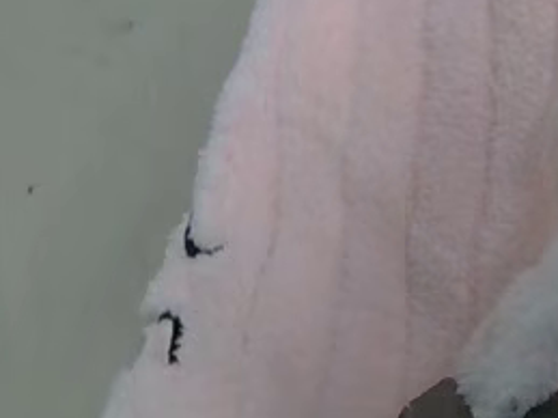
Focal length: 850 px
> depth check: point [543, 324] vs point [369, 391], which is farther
point [369, 391]
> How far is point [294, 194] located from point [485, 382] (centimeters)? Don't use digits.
six centimetres
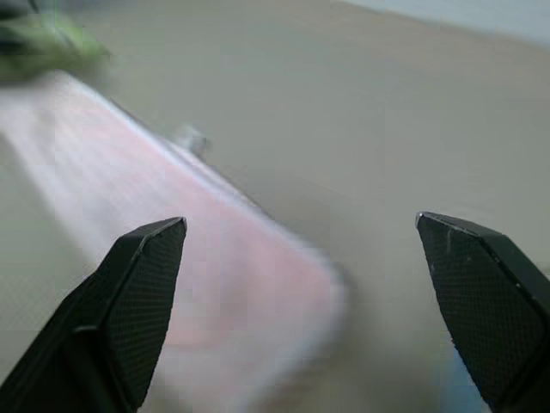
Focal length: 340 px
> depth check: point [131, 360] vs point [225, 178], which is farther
point [225, 178]
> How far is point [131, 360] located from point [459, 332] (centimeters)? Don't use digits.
seven centimetres
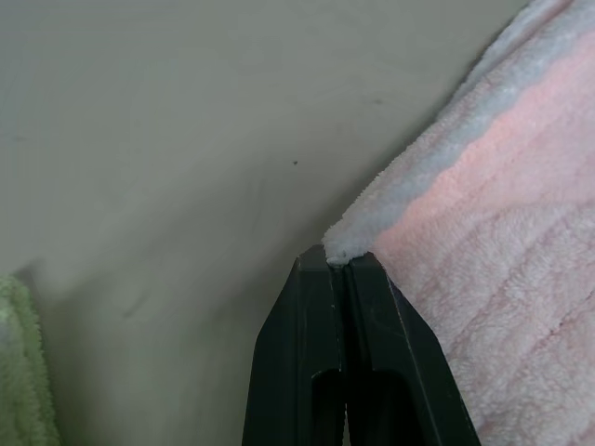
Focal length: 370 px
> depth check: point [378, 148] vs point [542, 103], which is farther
point [378, 148]
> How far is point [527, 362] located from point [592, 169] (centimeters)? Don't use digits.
six centimetres
